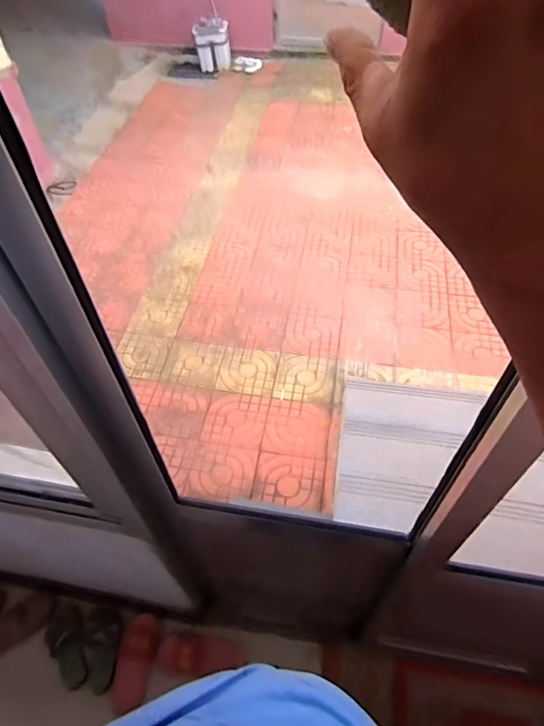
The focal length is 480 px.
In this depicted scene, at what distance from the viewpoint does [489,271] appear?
230 millimetres

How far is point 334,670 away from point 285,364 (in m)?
1.724

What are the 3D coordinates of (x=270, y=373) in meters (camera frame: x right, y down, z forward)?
(-0.012, 0.064, 2.918)

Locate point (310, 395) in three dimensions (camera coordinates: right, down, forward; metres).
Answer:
(0.211, 0.177, 2.613)

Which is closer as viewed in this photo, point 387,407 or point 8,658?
point 8,658

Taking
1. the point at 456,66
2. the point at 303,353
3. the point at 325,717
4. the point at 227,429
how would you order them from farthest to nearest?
the point at 303,353 > the point at 227,429 > the point at 325,717 > the point at 456,66

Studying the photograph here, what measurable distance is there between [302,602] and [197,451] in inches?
37.06

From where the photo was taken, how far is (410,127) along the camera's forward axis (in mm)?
206

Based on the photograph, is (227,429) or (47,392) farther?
(227,429)

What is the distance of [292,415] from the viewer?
8.559 feet

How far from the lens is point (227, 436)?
2.307 m

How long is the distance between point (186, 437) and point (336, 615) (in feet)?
3.709

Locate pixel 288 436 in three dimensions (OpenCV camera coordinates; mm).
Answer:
(84, 385, 2499)

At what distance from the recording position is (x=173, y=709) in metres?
0.388

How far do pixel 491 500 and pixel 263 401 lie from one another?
7.076 ft

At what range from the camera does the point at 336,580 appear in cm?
146.4

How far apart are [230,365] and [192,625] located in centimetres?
143.3

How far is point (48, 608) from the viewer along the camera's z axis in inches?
61.10

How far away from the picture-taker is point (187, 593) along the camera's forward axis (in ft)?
5.039

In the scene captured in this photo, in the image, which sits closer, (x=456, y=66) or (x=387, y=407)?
(x=456, y=66)

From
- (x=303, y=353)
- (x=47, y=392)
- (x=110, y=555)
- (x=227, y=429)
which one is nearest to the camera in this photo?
(x=47, y=392)

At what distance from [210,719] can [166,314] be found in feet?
8.563

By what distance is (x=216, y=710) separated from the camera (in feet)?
1.300
